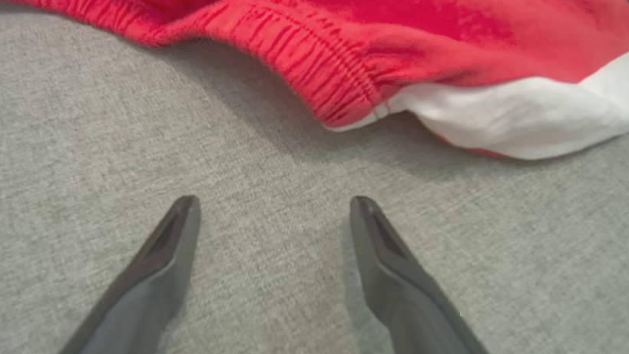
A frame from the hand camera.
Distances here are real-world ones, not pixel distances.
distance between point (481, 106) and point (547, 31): 6.1 cm
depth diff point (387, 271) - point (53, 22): -4.7 cm
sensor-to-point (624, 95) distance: 15.5 cm
